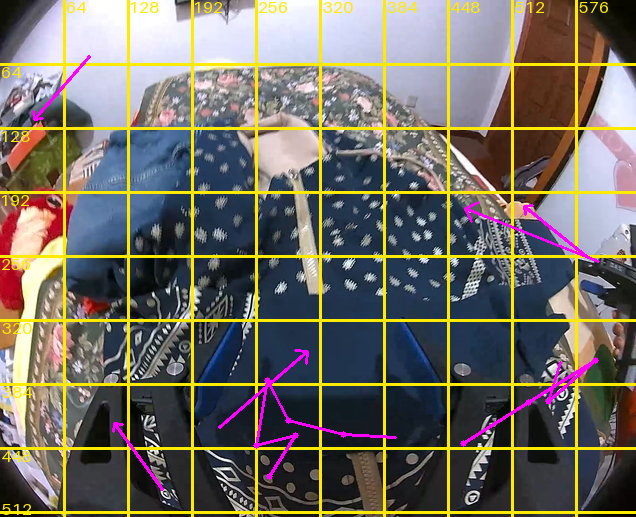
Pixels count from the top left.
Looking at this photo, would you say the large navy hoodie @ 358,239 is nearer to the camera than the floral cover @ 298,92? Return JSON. {"estimate": true}
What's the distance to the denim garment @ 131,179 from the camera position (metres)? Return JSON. {"estimate_m": 0.23}
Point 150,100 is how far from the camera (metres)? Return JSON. {"estimate_m": 0.38}
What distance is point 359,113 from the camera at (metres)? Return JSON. {"estimate_m": 0.44}
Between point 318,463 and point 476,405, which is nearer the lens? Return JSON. {"estimate": "point 476,405"}
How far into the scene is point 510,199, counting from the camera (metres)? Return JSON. {"estimate_m": 1.21}
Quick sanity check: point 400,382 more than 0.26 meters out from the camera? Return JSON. {"estimate": false}
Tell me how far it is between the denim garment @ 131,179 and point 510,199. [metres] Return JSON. {"estimate_m": 1.81}
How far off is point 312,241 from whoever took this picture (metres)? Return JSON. {"estimate_m": 0.24}
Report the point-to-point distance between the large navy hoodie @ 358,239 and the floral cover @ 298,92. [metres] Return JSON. {"estimate_m": 0.47}
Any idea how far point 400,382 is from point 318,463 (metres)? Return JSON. {"estimate_m": 0.08}
